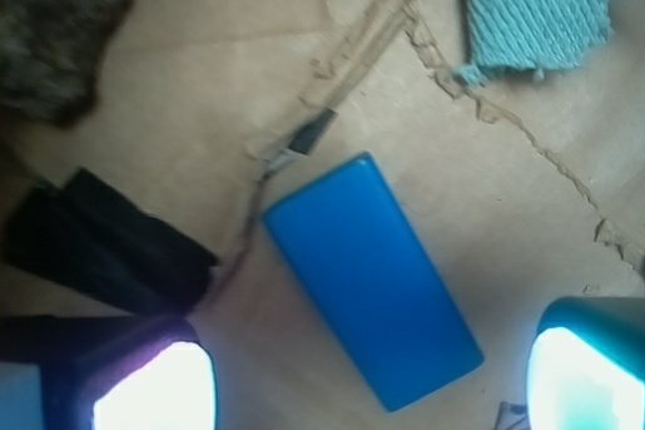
**Question:** How wide is the blue block at (350, 245) from the gripper's point of view? Give it in cm.
**Answer:** 2.9

**Question:** How long is the blue block at (350, 245), measured along its longest visible side? Give it in cm.
**Answer:** 6.1

